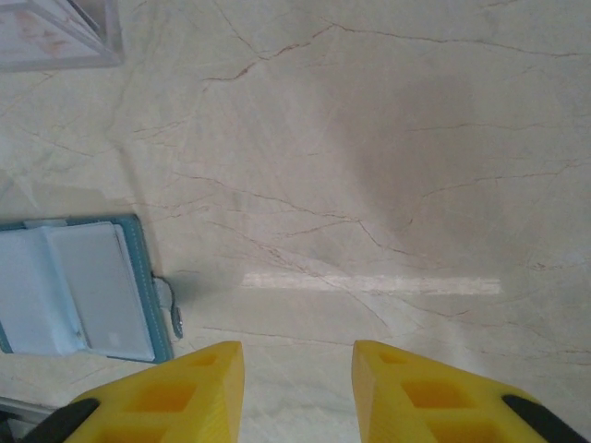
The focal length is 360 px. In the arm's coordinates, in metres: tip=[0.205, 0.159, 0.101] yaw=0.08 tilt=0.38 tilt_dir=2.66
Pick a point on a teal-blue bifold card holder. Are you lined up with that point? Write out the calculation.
Teal-blue bifold card holder: pixel (138, 240)
Going straight down, the gripper lands at: (357, 247)
Gap right in the image ≈ -0.132 m
Gap up in the image ≈ -0.007 m
Image right, in the arm's axes = (cos(yaw), sin(yaw)) = (cos(0.08), sin(0.08)) = (0.997, 0.080)
Image up, in the arm's axes = (-sin(yaw), cos(yaw)) = (-0.080, 0.997)
Move = gap right * image right + gap up * image up = -0.132 * (0.997, 0.080) + (-0.007) * (-0.080, 0.997) = (-0.131, -0.018) m
Target = tip + move = (0.205, 0.159) + (-0.131, -0.018) = (0.074, 0.141) m
Distance to move = sqrt((-0.131)^2 + (-0.018)^2) = 0.132 m
Lined up (within 0.02 m)? 0.132 >= 0.02, so no
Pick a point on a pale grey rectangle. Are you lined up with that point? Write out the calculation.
Pale grey rectangle: pixel (92, 286)
Going straight down, the gripper lands at: (357, 247)
Gap right in the image ≈ -0.172 m
Gap up in the image ≈ -0.041 m
Image right, in the arm's axes = (cos(yaw), sin(yaw)) = (cos(0.08), sin(0.08)) = (0.997, 0.080)
Image up, in the arm's axes = (-sin(yaw), cos(yaw)) = (-0.080, 0.997)
Move = gap right * image right + gap up * image up = -0.172 * (0.997, 0.080) + (-0.041) * (-0.080, 0.997) = (-0.168, -0.055) m
Target = tip + move = (0.205, 0.159) + (-0.168, -0.055) = (0.037, 0.104) m
Distance to move = sqrt((-0.168)^2 + (-0.055)^2) = 0.177 m
Lined up (within 0.02 m)? 0.177 >= 0.02, so no
